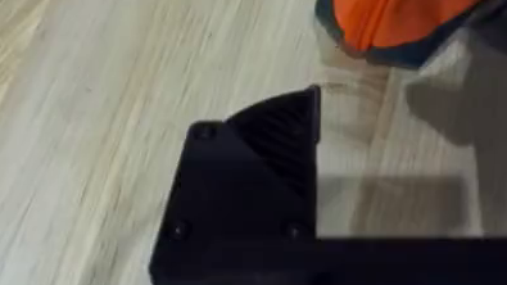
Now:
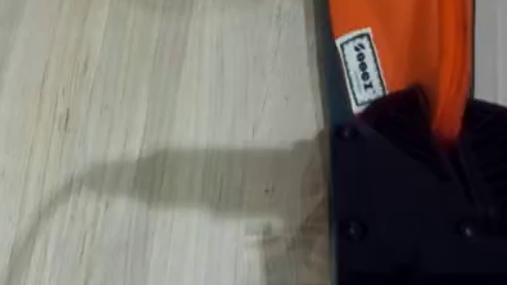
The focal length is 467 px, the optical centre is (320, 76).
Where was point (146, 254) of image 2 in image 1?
[234, 77]
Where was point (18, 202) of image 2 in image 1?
[146, 22]
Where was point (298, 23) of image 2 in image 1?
out of view
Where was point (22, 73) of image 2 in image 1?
out of view
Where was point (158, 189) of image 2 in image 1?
[251, 30]
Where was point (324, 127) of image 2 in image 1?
hidden
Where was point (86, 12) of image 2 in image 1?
out of view
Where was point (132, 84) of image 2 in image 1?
out of view
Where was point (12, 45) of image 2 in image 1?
out of view
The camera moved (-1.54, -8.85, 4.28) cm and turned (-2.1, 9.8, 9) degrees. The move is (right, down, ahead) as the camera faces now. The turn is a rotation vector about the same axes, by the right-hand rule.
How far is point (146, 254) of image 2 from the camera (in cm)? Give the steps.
Same point in image 1: (234, 77)
Lens distortion: small
Without the rotation = (234, 77) rotated by (2.1, -9.8, -9) degrees = (148, 80)
Disparity in y = 80 - 254 = -174 px
Pixels from centre = 80 - 76 = 4 px
Depth = (focal length × move down - pixels from centre × move ahead) / disparity = (467 × (-8.85) - 4 × 4.28) / (-174) = (-4132.95 - 17.12) / (-174) = -4150.07 / (-174) = 23.9 cm
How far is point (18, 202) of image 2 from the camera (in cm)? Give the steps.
Same point in image 1: (146, 22)
Lens distortion: small
Without the rotation = (146, 22) rotated by (2.1, -9.8, -9) degrees = (39, 36)
Disparity in y = 36 - 202 = -166 px
Pixels from centre = 36 - 76 = -40 px
Depth = (focal length × move down - pixels from centre × move ahead) / disparity = (467 × (-8.85) - (-40) × 4.28) / (-166) = (-4132.95 - (-171.2)) / (-166) = -3961.75 / (-166) = 23.9 cm
